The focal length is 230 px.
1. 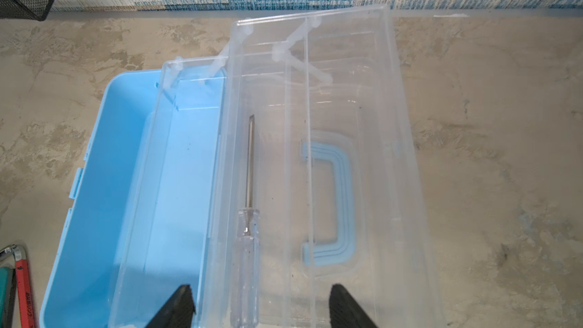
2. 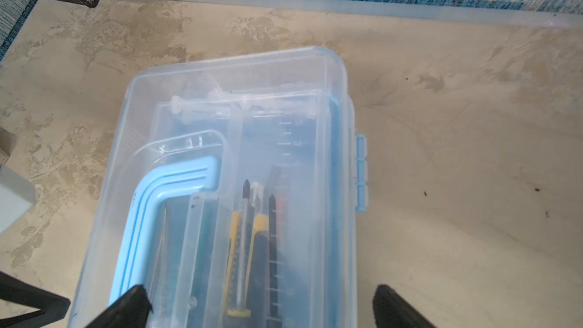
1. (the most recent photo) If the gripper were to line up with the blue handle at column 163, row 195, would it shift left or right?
Left, that's it.
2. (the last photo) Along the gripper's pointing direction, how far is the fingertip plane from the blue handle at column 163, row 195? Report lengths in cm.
I'd say 6.9 cm.
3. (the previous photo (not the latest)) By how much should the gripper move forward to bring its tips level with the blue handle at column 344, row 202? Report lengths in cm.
It's 15.6 cm.
